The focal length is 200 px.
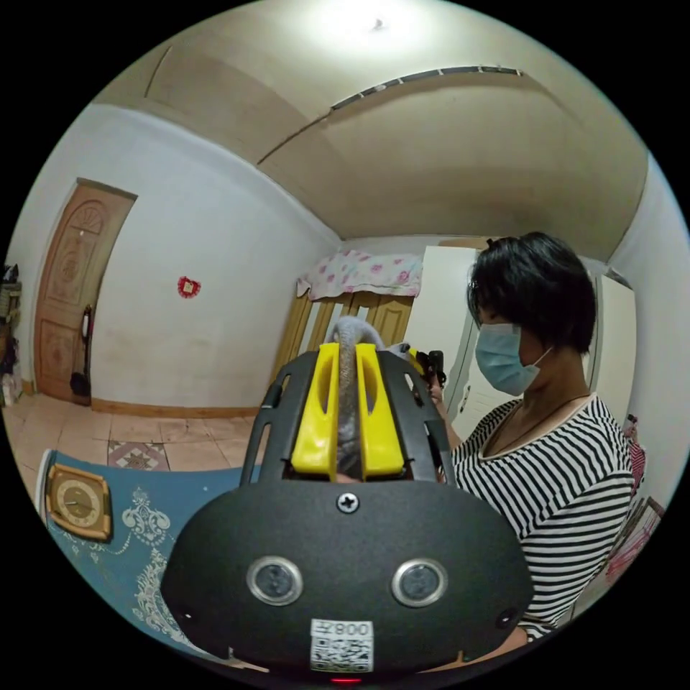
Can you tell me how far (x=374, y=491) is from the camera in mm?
50

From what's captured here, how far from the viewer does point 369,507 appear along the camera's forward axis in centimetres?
4.6

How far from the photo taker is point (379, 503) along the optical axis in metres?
0.047

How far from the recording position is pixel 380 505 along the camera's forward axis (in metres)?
0.046

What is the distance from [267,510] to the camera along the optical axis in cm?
4.4

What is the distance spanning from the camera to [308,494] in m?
0.049

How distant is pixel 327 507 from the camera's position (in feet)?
0.151

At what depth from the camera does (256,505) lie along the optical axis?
44 millimetres

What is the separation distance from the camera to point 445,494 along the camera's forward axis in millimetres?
48

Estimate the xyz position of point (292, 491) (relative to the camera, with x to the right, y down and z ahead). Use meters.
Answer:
(-0.016, 0.041, 0.050)
